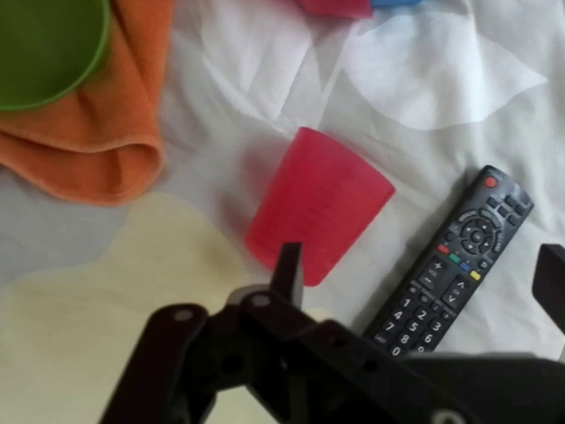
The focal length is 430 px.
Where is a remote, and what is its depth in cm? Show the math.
Position in the image: (408, 327)
Edge pixels: (425, 248), (478, 286)
Size in pixels = sqrt((478 - 425)^2 + (286 - 248)^2) = 65 px
Actual size ≈ 4.9 cm
Distance = focal length * actual size / size in pixels = 430 * 4.9 / 65 = 32.4 cm
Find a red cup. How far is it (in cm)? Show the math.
Position in the image: (326, 196)
Edge pixels: (271, 183), (354, 240)
Size in pixels = sqrt((354 - 271)^2 + (240 - 183)^2) = 101 px
Actual size ≈ 6.3 cm
Distance = focal length * actual size / size in pixels = 430 * 6.3 / 101 = 26.8 cm
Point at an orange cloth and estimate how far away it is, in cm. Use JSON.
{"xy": [81, 146], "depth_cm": 27.0}
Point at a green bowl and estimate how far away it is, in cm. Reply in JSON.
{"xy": [31, 42], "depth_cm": 27.4}
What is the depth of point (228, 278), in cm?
30.2
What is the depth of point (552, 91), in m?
0.35
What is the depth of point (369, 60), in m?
0.33
